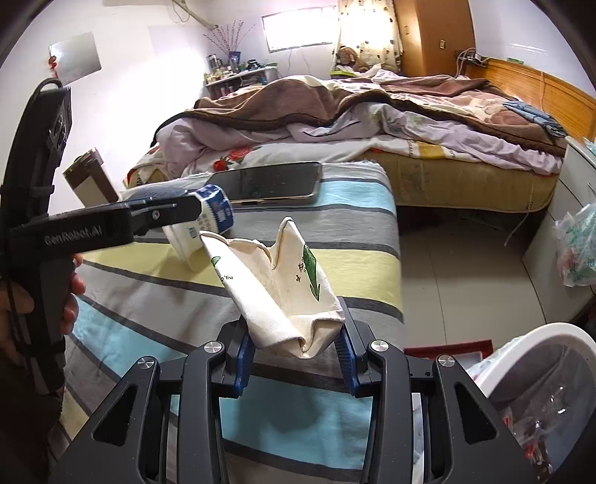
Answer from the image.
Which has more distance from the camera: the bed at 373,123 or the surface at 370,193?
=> the bed at 373,123
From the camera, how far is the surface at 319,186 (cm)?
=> 24.3 cm
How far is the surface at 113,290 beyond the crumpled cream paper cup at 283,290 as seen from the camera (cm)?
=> 8.4 cm
